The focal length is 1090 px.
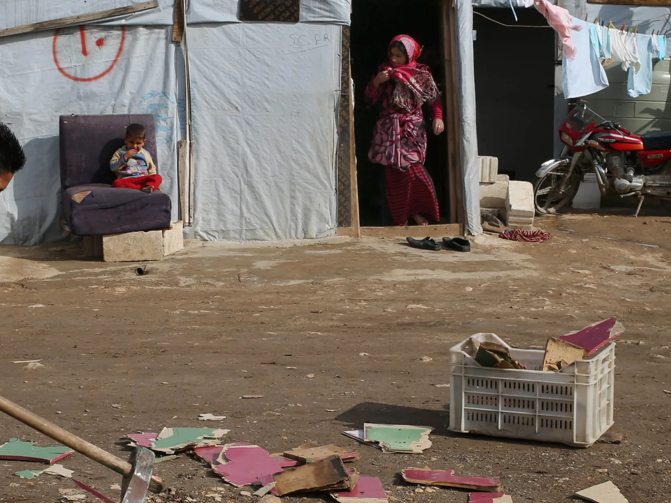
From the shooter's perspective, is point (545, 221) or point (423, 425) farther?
point (545, 221)

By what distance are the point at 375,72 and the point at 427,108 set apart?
98.0 inches

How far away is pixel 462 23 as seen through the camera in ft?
35.7

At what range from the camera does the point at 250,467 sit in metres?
4.28

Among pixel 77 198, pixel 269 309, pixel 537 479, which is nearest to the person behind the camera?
pixel 537 479

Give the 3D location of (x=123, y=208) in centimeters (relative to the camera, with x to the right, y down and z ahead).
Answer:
(-187, -38, 957)

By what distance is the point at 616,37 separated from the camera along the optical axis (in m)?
13.9

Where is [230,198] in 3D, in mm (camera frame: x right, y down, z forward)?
(-1050, -534, 10897)

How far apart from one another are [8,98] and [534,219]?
5.96m

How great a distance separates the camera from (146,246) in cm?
964

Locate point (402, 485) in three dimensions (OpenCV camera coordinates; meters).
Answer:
(0.26, 0.91, 4.18)

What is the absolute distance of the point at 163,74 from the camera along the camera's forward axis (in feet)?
35.0

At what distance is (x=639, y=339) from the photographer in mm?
6762

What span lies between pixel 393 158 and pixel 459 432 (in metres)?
6.63

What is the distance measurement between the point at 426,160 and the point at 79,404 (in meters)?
8.68

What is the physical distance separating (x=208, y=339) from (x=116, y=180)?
379cm

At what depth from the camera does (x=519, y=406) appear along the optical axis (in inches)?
185

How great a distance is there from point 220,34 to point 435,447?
6957 millimetres

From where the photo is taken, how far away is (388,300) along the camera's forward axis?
8.04 m

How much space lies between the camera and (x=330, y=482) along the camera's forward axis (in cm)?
398

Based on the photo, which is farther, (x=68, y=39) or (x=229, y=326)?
(x=68, y=39)

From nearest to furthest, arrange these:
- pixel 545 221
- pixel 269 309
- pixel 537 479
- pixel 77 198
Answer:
pixel 537 479 → pixel 269 309 → pixel 77 198 → pixel 545 221

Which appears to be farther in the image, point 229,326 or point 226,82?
point 226,82
